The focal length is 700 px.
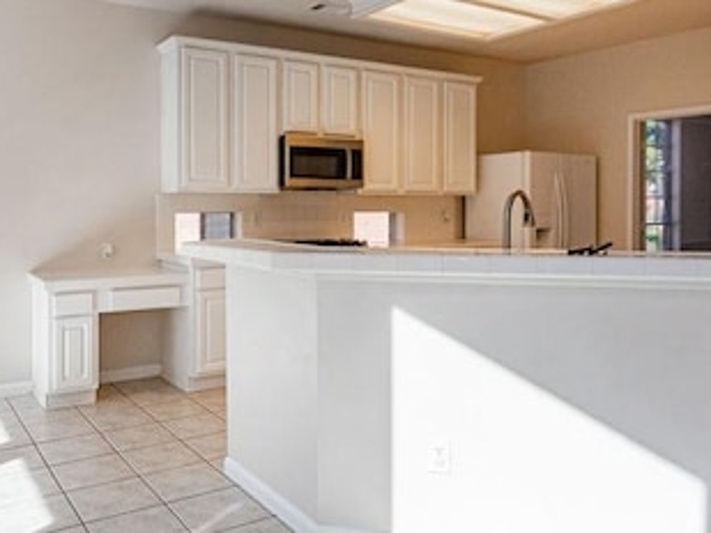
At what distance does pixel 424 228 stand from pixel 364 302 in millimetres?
4043

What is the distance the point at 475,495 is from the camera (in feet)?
8.55

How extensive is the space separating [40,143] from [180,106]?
0.97m

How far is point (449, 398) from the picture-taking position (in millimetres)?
2567

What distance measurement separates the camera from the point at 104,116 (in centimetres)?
471

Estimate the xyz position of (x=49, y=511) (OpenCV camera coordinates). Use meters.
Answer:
(-1.31, 1.03, 2.99)

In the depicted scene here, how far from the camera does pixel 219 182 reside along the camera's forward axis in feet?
16.2

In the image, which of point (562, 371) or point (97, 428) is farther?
point (97, 428)

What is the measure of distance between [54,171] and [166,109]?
0.90m

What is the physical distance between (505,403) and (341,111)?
3.45m

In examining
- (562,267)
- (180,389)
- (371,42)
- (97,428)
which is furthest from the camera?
(371,42)

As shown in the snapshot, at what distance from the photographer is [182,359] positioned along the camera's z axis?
4816 millimetres

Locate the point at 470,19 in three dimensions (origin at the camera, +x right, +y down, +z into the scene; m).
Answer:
(0.77, -1.68, 4.66)

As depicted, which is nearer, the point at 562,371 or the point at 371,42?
the point at 562,371

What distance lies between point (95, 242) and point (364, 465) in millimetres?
2958

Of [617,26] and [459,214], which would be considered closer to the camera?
[617,26]

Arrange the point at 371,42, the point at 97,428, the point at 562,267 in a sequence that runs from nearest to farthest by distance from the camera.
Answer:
the point at 562,267, the point at 97,428, the point at 371,42

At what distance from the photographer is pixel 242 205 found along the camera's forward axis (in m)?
5.36

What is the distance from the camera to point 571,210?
654cm

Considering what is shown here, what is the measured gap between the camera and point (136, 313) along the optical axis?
5031mm

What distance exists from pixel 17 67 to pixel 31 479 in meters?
2.63

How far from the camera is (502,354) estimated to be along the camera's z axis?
2520mm

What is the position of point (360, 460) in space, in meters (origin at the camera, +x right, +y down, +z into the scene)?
(0.01, 0.70, 2.66)
